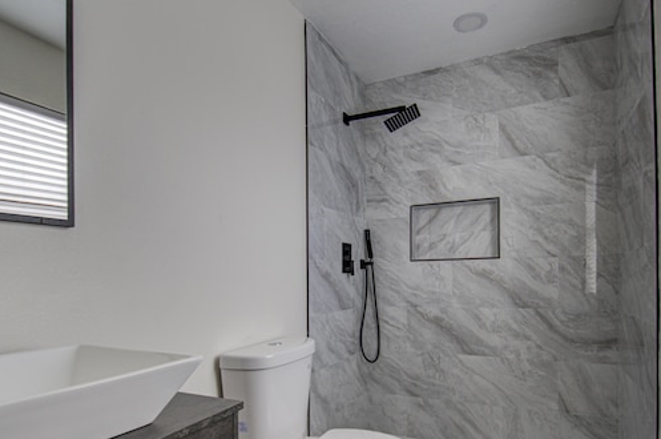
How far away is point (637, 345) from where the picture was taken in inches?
67.7

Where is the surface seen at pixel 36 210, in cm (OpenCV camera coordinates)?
(-70, -2, 105)

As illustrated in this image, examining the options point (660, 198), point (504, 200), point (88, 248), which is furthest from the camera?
point (504, 200)

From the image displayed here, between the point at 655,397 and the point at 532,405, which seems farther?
the point at 532,405

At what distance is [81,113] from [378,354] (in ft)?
7.26

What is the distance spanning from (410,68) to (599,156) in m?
1.28

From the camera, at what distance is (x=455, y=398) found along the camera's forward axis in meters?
2.51

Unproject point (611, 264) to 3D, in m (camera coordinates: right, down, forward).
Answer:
(1.52, 0.24, 2.18)

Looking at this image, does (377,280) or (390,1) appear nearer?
(390,1)

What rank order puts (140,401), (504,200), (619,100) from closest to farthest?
(140,401) < (619,100) < (504,200)

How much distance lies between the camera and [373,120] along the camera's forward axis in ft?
9.60

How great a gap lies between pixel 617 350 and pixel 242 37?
95.4 inches

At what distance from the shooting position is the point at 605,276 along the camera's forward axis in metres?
2.19

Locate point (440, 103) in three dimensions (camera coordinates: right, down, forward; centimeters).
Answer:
(73, -76, 273)

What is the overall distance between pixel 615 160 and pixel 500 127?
0.65 metres

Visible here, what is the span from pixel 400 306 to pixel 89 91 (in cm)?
212

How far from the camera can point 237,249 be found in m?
1.72

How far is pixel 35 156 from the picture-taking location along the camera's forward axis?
1.07 m

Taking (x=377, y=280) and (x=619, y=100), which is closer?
(x=619, y=100)

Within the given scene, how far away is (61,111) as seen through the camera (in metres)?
1.12

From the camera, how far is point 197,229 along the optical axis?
5.00ft

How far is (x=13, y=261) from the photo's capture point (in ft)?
3.29

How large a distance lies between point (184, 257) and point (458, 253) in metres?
1.76
